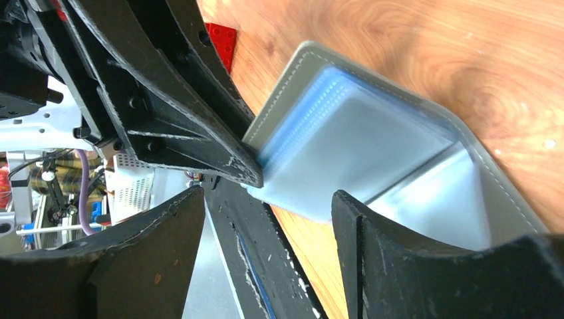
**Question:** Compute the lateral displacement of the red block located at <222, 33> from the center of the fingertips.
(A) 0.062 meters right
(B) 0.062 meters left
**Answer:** (B)

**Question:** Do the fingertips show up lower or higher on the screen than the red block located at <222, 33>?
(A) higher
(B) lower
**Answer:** (B)

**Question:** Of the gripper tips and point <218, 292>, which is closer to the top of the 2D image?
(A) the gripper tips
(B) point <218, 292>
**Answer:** (A)

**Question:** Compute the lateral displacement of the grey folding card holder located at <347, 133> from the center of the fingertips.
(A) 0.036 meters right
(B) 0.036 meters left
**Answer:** (A)

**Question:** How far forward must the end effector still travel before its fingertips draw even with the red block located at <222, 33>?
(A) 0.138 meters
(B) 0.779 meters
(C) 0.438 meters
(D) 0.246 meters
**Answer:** (D)

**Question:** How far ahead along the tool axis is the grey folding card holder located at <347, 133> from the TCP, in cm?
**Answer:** 0.6 centimeters

